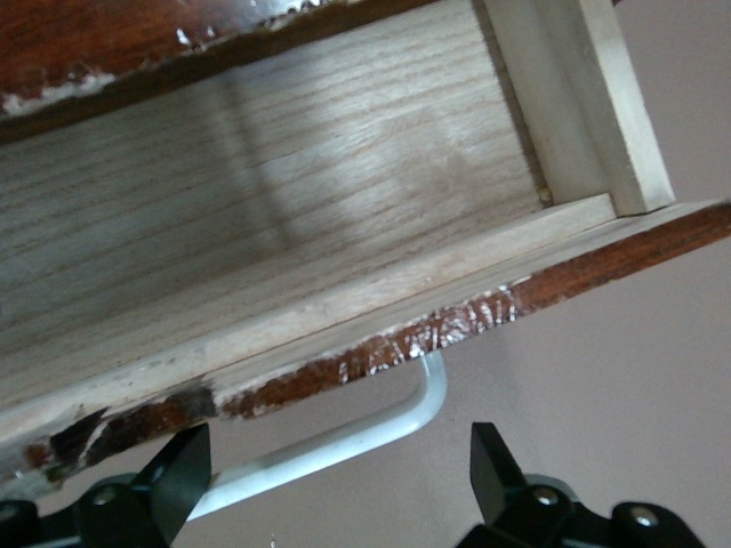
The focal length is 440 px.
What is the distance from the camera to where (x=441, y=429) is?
300mm

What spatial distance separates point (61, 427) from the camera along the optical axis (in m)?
0.112

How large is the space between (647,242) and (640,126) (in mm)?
41

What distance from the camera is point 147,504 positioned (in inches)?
4.37

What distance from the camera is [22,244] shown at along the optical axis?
0.157m

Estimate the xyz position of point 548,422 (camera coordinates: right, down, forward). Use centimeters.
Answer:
(12.4, 10.0, 30.5)

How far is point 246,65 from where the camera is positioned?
0.160m

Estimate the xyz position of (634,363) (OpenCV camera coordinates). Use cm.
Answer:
(18.7, 6.0, 30.9)

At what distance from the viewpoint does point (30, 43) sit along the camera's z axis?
0.271 feet

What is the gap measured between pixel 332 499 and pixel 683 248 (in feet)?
0.854

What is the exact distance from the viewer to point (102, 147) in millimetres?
156

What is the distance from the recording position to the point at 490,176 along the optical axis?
0.175 m

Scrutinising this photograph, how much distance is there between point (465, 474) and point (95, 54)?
0.996ft

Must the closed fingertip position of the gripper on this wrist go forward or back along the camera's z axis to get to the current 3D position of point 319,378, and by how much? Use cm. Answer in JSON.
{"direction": "back", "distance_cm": 5.3}

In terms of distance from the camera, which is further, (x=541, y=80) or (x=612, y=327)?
(x=612, y=327)

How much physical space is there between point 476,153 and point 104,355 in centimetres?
16.1

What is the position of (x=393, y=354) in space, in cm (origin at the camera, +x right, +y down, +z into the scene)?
(0.6, 1.9, 11.1)

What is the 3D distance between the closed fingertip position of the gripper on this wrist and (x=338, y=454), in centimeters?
1.5

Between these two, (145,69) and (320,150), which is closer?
(145,69)

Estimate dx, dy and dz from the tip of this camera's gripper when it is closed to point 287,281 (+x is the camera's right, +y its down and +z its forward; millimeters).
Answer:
(-21, -61, 4)

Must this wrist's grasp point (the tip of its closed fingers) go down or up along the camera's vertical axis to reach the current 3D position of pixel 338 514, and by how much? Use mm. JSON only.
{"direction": "down", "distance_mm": 96}

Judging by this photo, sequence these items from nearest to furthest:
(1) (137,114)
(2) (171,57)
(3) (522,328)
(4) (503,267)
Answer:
1. (2) (171,57)
2. (4) (503,267)
3. (1) (137,114)
4. (3) (522,328)

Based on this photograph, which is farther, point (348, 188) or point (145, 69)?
point (348, 188)

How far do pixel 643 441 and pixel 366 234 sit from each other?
0.893 ft

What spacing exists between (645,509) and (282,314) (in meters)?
0.105

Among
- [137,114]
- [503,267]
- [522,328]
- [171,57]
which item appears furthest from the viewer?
[522,328]

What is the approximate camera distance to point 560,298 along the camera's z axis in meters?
0.115
